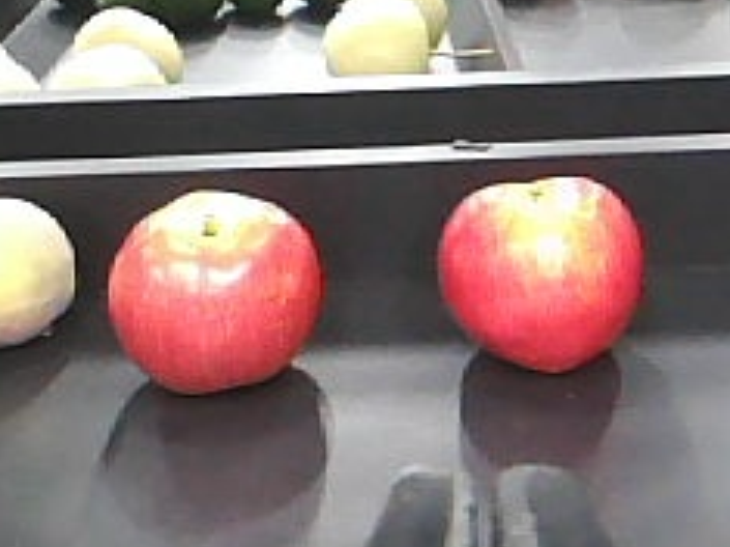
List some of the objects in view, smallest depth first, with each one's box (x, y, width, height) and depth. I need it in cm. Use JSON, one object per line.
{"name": "red apple", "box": [109, 190, 214, 205], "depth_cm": 69.5}
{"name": "red apple", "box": [438, 177, 205, 196], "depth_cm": 70.5}

